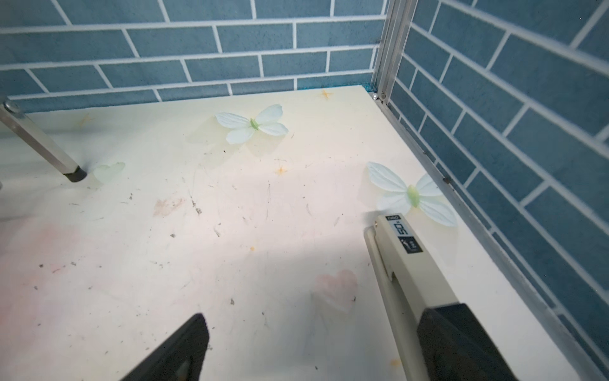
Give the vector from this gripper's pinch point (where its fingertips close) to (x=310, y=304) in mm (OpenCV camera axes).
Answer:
(2, 31, 85)

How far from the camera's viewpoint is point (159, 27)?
32.0 centimetres

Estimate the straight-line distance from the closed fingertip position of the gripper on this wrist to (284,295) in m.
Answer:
0.094

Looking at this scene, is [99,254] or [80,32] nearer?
[99,254]

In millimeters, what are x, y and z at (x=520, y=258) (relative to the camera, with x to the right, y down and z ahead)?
(247, 65, 252)

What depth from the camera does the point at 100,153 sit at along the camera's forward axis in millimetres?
281

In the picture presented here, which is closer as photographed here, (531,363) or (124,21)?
(531,363)

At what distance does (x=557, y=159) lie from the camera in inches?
8.08

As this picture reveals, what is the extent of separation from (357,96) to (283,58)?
0.149m

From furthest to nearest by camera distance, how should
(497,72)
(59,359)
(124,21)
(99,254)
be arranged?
(124,21), (497,72), (99,254), (59,359)

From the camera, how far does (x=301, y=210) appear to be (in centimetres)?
23.7

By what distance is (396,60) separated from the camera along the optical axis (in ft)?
1.335

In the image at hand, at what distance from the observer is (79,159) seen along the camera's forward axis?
27.3 centimetres

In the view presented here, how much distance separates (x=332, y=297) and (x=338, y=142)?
202mm

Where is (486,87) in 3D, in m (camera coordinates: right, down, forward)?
(0.213, -0.128, 0.260)

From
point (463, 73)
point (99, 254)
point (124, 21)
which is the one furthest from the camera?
point (124, 21)

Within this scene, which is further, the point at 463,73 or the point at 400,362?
the point at 463,73

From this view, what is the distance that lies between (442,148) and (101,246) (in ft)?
1.469

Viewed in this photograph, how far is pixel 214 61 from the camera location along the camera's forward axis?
36.8 centimetres

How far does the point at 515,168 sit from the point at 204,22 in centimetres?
45.8

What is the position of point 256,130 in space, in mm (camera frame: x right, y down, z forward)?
(-80, -97, 321)

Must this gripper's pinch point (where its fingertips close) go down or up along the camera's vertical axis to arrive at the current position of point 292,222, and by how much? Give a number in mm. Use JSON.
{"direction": "up", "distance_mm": 28}

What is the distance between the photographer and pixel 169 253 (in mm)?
202

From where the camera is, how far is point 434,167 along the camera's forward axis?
356mm

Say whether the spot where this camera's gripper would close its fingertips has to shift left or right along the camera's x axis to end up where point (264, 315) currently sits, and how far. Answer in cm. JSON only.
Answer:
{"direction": "left", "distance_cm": 3.6}

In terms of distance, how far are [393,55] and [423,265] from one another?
1.292 ft

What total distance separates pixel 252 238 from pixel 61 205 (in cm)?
21.3
